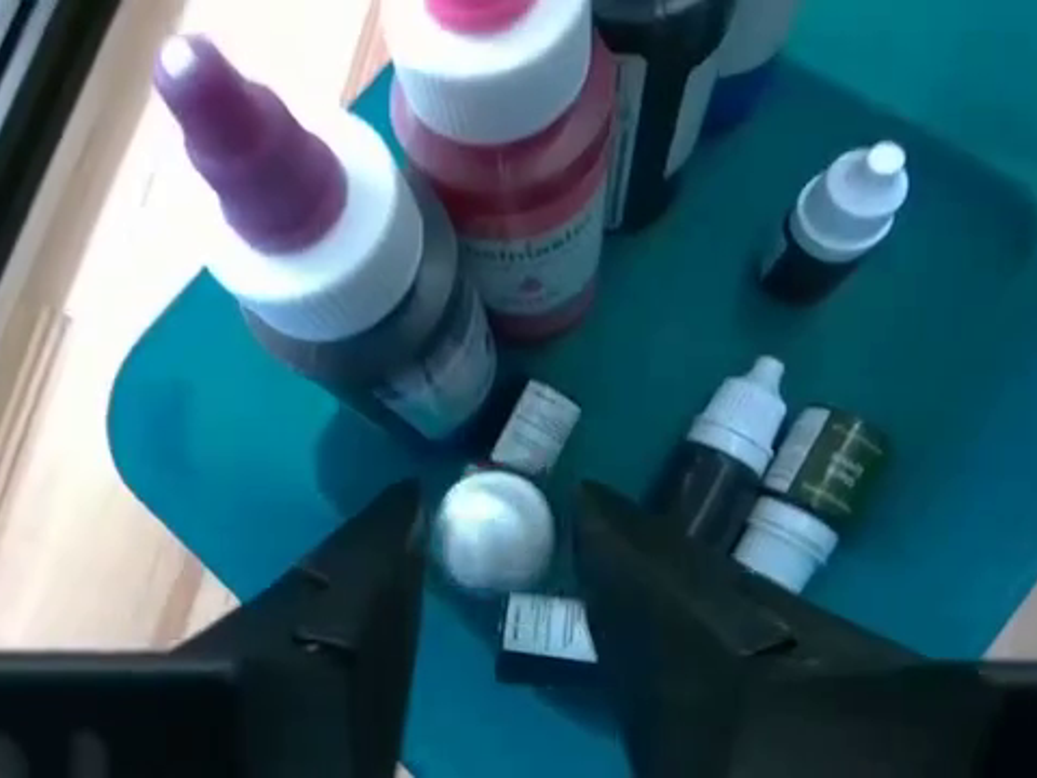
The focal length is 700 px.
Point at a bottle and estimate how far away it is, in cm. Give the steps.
Pixel: (839, 223)
Opposite edges: (803, 188), (867, 252)
Apparent size = √((867 - 803)² + (252 - 188)²) = 91 px
Physical size ≈ 1.8 cm
Distance = focal length · physical size / apparent size = 700 · 1.8 / 91 = 13.8 cm
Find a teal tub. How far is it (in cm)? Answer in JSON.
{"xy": [968, 338], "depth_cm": 16.4}
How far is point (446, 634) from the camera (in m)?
0.166
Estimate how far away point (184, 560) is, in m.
0.188
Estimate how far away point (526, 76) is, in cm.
9.2
